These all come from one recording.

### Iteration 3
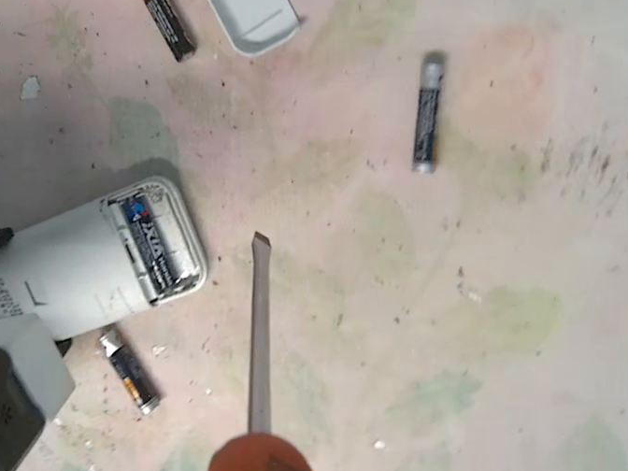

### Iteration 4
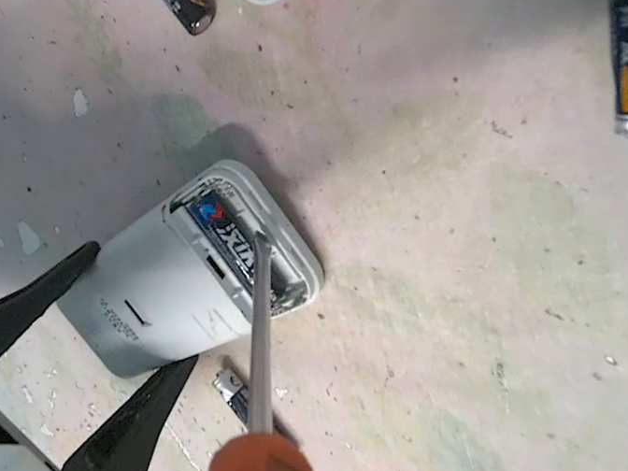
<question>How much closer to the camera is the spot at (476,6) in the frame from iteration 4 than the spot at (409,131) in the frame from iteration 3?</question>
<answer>124 mm</answer>
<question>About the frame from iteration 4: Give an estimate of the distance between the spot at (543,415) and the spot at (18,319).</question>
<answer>175 mm</answer>
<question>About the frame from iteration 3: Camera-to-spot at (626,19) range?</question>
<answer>263 mm</answer>
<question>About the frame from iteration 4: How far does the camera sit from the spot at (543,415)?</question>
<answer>192 mm</answer>
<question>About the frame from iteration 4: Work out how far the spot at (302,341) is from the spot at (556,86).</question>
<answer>123 mm</answer>
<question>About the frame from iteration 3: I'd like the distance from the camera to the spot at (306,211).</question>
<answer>292 mm</answer>
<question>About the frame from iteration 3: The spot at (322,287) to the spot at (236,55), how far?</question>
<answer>107 mm</answer>
